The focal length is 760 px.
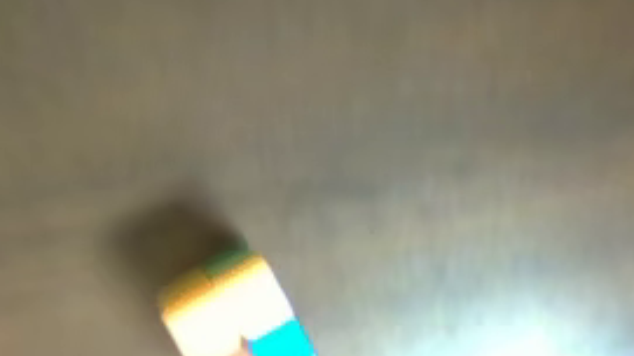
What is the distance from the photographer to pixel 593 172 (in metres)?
0.413

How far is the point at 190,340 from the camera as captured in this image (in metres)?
0.319

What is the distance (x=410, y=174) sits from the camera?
39.1cm

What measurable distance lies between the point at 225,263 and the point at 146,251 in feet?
0.128

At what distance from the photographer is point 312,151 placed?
0.379 meters

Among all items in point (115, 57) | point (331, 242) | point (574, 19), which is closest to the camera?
point (115, 57)

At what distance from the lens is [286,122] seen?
14.78 inches

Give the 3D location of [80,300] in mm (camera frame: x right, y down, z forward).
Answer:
(-113, 59, 357)

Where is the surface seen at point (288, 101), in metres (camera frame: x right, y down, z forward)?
(-0.015, -0.038, 0.375)

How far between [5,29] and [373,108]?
0.183 meters

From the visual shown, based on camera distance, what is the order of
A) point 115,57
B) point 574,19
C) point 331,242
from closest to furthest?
point 115,57, point 331,242, point 574,19

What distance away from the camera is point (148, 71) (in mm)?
359

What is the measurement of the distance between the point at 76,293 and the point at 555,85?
0.264 meters

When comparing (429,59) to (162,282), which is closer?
(162,282)

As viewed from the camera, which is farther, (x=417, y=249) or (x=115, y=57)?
(x=417, y=249)

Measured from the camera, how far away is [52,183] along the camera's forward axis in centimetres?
35.1

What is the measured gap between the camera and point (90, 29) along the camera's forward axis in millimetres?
353

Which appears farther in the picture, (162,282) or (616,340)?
(616,340)

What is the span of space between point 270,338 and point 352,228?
8.2 cm

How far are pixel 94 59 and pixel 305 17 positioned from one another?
0.345ft

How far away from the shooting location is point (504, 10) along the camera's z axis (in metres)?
0.399

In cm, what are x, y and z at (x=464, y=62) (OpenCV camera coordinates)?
(7.4, -5.9, 39.5)

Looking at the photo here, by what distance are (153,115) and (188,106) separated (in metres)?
0.018
